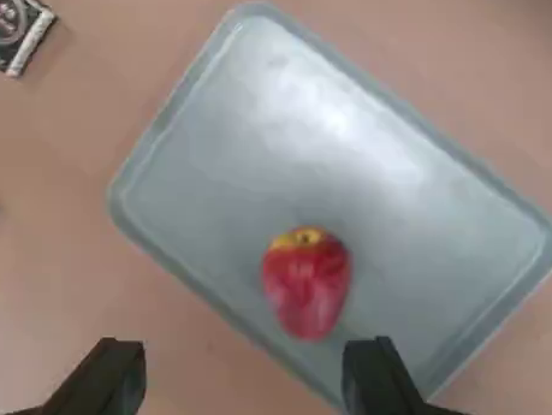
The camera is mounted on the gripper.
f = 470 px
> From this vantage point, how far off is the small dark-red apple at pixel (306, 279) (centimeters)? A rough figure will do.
About 36 cm.
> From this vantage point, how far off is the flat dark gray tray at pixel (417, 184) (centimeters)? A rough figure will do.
About 40 cm.
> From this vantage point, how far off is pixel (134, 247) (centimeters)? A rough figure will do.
About 46 cm.
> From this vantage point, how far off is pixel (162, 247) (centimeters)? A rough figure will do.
About 45 cm.
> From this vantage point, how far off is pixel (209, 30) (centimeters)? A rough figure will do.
About 42 cm.
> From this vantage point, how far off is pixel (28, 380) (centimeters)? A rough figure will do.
About 50 cm.
